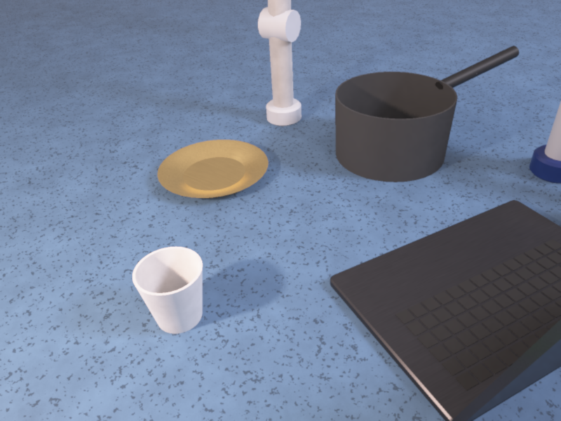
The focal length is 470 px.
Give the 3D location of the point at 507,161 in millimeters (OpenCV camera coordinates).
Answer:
(393, -85, 819)

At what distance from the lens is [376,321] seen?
54.0 cm

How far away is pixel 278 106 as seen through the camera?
0.958 metres

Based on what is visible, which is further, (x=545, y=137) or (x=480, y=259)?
(x=545, y=137)

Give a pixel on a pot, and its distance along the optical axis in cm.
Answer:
(400, 138), 73.4 cm

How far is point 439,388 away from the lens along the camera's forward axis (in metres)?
0.469

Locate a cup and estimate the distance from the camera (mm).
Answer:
(170, 278), 578 mm

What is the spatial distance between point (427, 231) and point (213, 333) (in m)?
0.337

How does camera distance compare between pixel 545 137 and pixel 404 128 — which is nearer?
pixel 404 128

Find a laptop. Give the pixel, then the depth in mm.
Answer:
(467, 308), 547 mm

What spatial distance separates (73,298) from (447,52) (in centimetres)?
111.5

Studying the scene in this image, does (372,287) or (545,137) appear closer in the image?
(372,287)

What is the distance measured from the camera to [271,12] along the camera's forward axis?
85.6cm

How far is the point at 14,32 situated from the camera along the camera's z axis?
1.647 m

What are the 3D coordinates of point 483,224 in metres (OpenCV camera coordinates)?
(0.287, 0.019, 0.669)

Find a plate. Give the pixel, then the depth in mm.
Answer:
[212, 168], 842 mm

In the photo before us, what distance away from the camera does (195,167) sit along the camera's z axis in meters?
0.849

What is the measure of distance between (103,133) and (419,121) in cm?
63.9

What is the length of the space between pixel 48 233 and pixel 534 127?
0.888 metres

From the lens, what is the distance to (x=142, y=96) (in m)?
1.132

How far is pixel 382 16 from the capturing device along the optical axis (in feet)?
5.177
